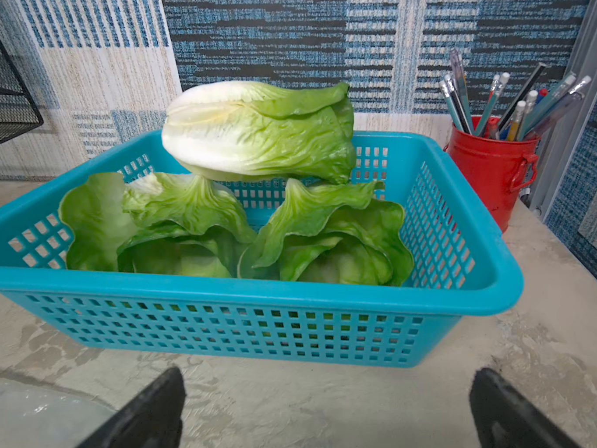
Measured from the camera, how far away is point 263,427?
203mm

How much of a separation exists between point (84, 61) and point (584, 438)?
70.6 cm

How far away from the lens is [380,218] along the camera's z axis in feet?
0.701

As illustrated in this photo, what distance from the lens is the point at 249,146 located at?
0.268 meters

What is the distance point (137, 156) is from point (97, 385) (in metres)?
0.223

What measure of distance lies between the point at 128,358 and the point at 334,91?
0.898 feet

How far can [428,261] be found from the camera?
0.822 ft

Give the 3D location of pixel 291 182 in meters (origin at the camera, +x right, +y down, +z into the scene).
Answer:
(-0.005, -0.036, 0.279)

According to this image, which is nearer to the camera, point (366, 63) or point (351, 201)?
point (351, 201)

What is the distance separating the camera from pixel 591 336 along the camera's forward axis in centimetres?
22.8

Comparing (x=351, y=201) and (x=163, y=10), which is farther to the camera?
(x=163, y=10)

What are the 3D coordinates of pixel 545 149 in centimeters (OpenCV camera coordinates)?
(35.9, -10.1, 39.1)

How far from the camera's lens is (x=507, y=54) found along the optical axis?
36.5 centimetres

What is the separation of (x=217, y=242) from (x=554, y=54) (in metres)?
0.472

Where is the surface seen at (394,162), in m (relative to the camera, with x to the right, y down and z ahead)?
(0.119, -0.069, 0.349)

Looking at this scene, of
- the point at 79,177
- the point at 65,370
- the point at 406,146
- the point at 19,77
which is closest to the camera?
the point at 65,370

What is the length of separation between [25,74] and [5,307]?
1.290 feet

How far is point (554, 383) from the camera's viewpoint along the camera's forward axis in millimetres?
202

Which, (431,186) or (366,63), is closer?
(431,186)

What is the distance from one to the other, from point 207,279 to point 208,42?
39.7 cm

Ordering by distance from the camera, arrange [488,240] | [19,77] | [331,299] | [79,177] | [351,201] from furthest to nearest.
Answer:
[19,77] > [79,177] > [351,201] > [488,240] > [331,299]

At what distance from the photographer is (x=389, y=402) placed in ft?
0.677

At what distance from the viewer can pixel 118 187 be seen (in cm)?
27.6
